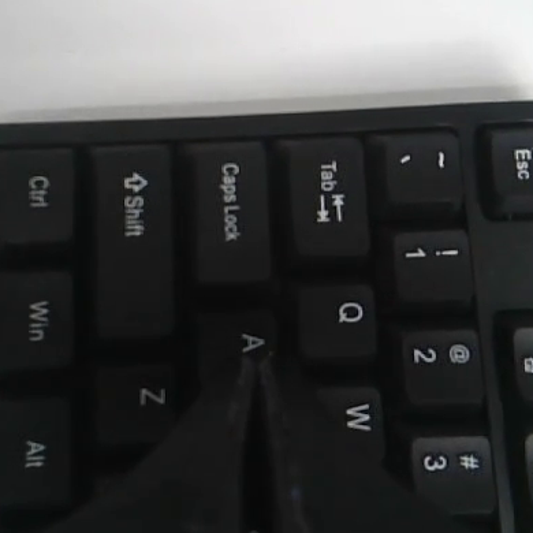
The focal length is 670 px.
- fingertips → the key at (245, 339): 1.8 centimeters
